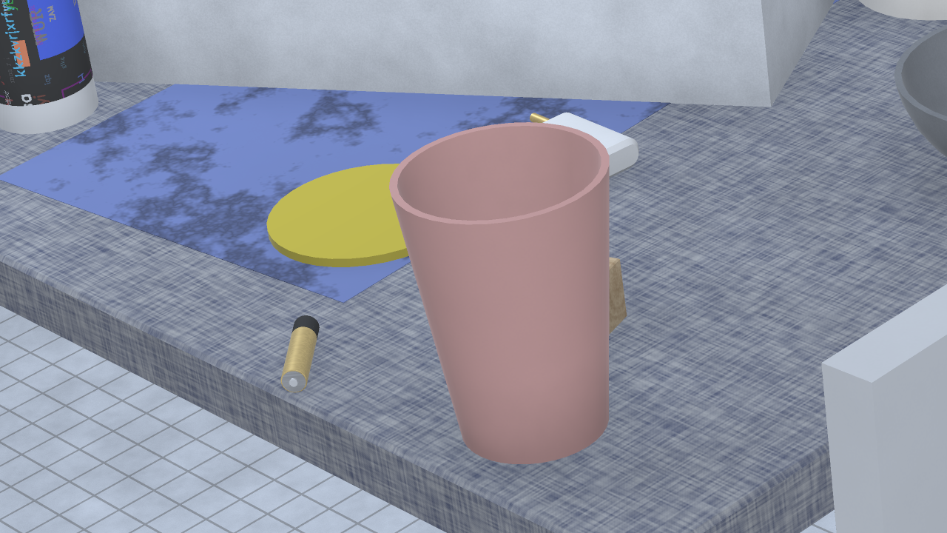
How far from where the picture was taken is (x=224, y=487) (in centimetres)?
266.0

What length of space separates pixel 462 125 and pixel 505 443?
0.979 ft

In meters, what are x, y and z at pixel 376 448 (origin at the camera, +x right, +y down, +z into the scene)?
(-0.037, 0.070, 1.127)

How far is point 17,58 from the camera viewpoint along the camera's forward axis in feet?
4.59

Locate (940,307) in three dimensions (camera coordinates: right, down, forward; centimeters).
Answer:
(14.4, 1.3, 90.8)

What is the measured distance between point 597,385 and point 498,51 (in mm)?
315

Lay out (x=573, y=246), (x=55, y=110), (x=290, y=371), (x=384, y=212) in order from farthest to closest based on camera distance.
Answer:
1. (x=55, y=110)
2. (x=384, y=212)
3. (x=290, y=371)
4. (x=573, y=246)

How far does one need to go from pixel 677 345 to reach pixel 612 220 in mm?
114

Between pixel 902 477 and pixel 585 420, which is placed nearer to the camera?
pixel 902 477

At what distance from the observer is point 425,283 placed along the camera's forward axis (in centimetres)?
107.0

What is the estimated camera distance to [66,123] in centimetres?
141.7

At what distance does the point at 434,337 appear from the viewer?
1091mm

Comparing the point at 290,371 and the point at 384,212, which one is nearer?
the point at 290,371

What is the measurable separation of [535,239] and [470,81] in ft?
1.16

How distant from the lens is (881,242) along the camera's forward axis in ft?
3.97

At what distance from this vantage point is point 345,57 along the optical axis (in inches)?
55.24

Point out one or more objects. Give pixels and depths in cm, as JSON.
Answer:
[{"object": "coaster", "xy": [339, 220], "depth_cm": 128.3}, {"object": "battery", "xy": [300, 354], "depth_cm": 117.2}]

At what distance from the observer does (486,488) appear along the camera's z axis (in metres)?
1.09
